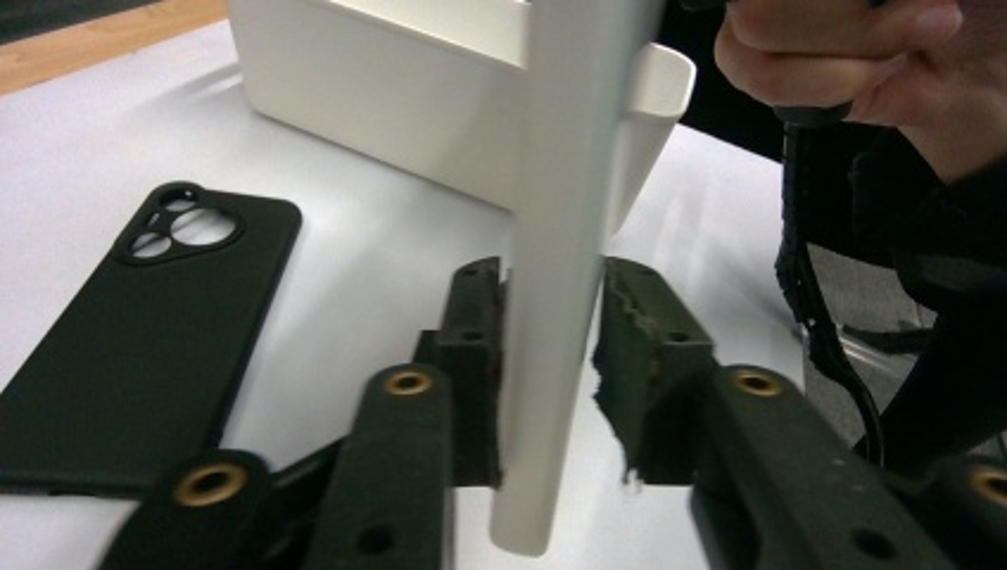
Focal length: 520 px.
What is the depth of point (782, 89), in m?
0.172
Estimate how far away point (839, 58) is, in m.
0.164
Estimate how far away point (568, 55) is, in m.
0.064
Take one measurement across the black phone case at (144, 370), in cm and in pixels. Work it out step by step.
Real size ≈ 15.9 cm
Opposite edges: (53, 493), (271, 200)
Size in pixels = sqrt((271 - 53)^2 + (493 - 200)^2) = 365 px
